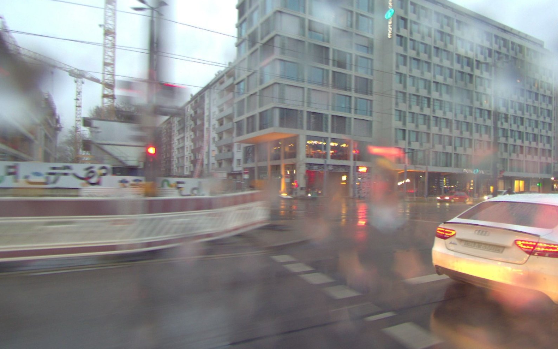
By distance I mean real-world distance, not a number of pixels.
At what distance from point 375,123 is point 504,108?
109 ft

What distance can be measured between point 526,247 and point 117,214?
19.3ft

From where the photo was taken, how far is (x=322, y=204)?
139ft

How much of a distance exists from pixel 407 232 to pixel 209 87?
4788mm

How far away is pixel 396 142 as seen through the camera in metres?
54.1

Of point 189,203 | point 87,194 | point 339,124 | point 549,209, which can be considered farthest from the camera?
point 339,124

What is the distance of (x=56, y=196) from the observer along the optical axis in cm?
558

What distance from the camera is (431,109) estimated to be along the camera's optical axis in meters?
58.3

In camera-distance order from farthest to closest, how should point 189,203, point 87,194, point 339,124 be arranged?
point 339,124 > point 189,203 > point 87,194

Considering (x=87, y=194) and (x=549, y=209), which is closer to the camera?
(x=549, y=209)

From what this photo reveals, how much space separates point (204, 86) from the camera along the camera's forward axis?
23.0 ft

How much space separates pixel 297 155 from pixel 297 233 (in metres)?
34.4

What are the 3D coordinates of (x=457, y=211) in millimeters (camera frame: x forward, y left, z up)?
(4195, -2148, -431)

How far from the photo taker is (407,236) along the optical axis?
4603 mm

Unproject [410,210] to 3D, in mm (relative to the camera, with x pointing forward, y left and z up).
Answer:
(4518, -1710, -451)

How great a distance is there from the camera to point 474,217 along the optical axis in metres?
4.06

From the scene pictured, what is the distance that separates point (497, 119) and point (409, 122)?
2520cm

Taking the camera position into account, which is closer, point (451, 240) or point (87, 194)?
point (451, 240)

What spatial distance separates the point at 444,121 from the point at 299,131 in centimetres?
2903

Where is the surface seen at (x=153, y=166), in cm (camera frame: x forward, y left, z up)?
(653, 236, 14)

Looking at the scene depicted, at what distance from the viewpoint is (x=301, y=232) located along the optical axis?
8413 mm

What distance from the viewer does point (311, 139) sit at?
42.2m

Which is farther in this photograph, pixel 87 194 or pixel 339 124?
pixel 339 124
